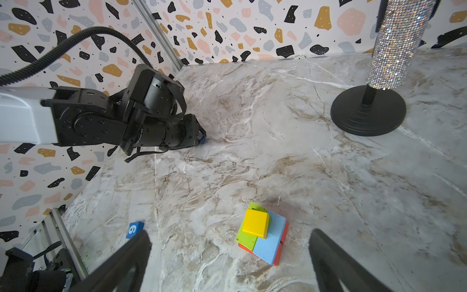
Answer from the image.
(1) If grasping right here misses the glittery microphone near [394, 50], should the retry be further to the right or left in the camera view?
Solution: Right
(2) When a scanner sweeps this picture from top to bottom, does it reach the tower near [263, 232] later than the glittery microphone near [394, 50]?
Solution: Yes
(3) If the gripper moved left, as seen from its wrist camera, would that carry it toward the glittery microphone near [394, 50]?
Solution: No
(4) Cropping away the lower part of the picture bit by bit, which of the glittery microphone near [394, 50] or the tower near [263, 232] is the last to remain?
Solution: The glittery microphone
